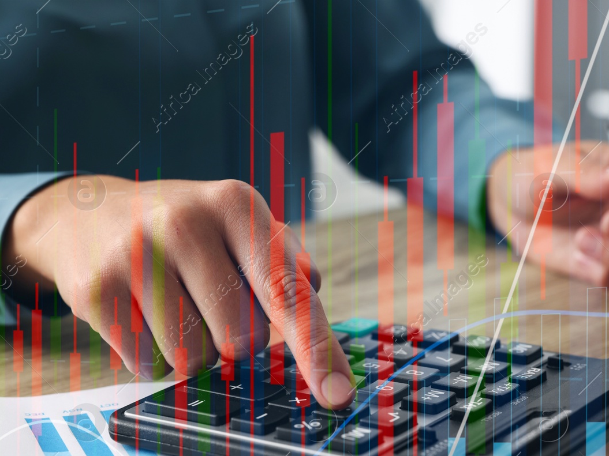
> How far away does the calculator located at 422,410 sit from the point where this was shot?
1: 0.254 m 2: 0.121 m
1
> Please report the distance between the lens and point 109,306.
1: 0.694 m 2: 0.150 m 3: 0.322 m 4: 0.069 m
3
> Please verify whether the lens is less than 0.4 m from the calculator key located at 198,410.
1: No 2: Yes
2
> What distance separates point 207,279 from the camera?
1: 1.131 m 2: 0.734 m 3: 0.309 m 4: 0.476 m
3
> Based on this photo, what's the distance between the calculator located at 422,410 and the calculator key located at 198,410?
1: 0.115 m 2: 0.056 m
2
> Is point 331,434 less than 0.5 m out from the lens?
1: Yes 2: No
1
> Estimate how far from the lens point 206,267 is.
1: 0.309 m 2: 0.990 m 3: 0.553 m
1
> what's the real distance point 206,267 to point 109,306
1: 0.068 m 2: 0.038 m 3: 0.120 m
2
